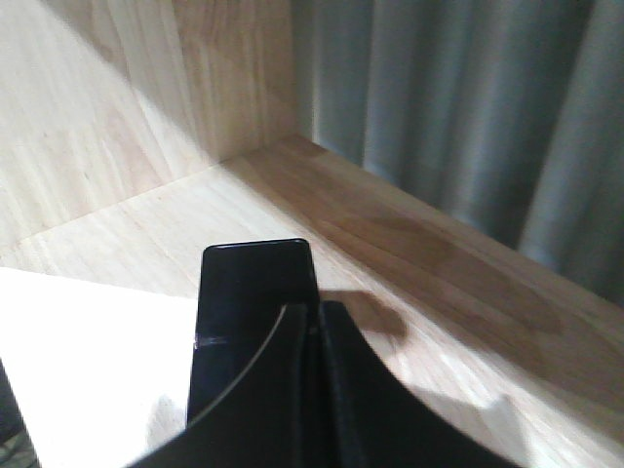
How far into the scene is the point at (11, 221), counting from the camera in meters? Format: JSON
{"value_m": 0.343}

need distance the point at (11, 221) to the point at (125, 255)
Give it in meters. Format: JSON
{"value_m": 0.082}

The point at (254, 164) is less than 1.1 m from camera, true? Format: JSON
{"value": true}

In this picture, how far from the camera is the point at (125, 255) in meters? Format: JSON
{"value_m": 0.349}

what depth is the point at (576, 373) at
Give it in meters. Format: JSON
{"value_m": 0.262}

Between the point at (225, 450) and the point at (150, 36), which is at greater depth? Format: JSON
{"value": "point at (150, 36)"}

